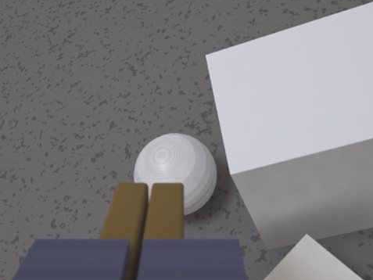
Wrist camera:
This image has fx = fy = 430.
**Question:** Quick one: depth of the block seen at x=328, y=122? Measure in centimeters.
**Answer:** 15.3 cm.

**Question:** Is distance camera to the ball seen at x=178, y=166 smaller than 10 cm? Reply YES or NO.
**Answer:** NO.

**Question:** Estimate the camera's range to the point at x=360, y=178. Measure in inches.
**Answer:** 6.7 in.

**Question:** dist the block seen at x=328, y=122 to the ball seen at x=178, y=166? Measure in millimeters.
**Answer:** 88 mm.

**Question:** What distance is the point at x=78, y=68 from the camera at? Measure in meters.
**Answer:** 0.349 m.

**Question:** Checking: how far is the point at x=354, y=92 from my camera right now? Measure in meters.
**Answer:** 0.156 m.

